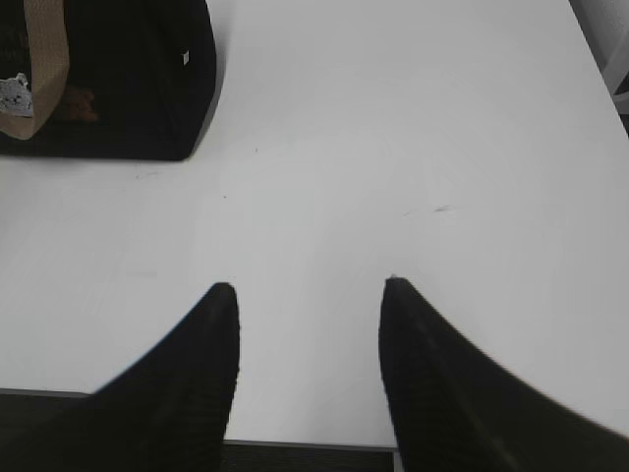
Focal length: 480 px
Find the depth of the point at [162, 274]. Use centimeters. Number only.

37.1

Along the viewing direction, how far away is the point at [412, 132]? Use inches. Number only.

17.6

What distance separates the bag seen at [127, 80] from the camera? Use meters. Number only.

0.365

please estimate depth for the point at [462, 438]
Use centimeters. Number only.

6.6

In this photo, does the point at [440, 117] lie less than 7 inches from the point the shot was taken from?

Nope.

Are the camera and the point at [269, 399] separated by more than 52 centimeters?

Nope.

